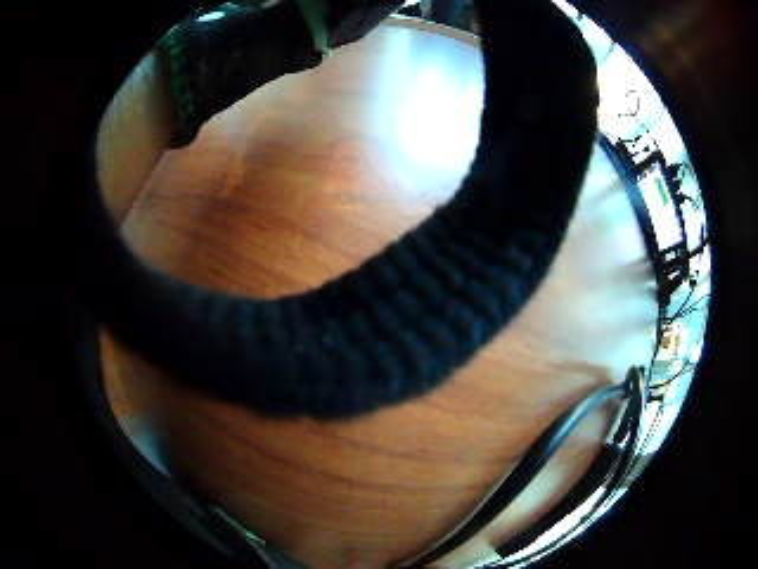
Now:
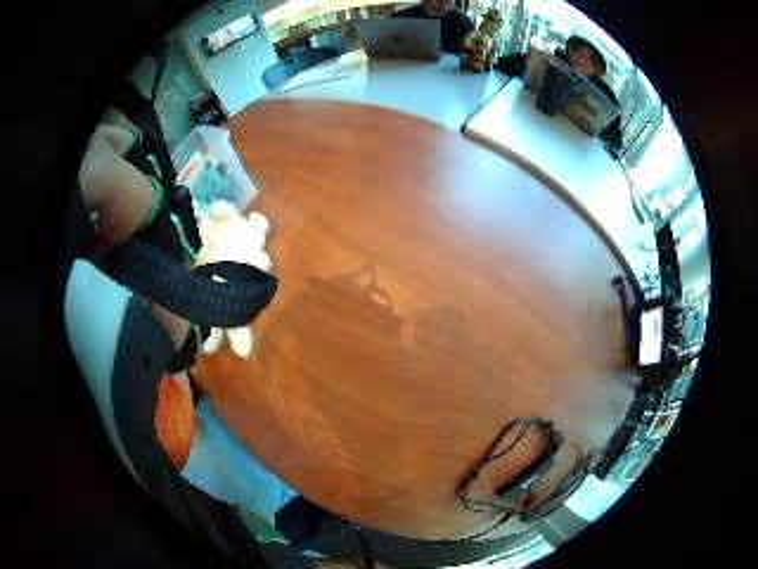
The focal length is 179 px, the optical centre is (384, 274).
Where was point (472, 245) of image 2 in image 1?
out of view
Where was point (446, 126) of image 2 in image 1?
out of view
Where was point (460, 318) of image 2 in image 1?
out of view
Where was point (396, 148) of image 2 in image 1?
out of view
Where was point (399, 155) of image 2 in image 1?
out of view
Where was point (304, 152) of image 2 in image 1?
out of view
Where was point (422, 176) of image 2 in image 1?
out of view
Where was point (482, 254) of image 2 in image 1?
out of view
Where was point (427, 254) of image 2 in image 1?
out of view
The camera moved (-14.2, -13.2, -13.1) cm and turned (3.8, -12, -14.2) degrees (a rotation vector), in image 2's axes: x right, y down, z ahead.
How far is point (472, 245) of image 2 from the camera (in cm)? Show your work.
In image 1: out of view, so can't triangulate
Depth ~ 17.8 cm
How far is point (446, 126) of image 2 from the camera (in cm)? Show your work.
In image 1: out of view, so can't triangulate
Depth ~ 22.6 cm
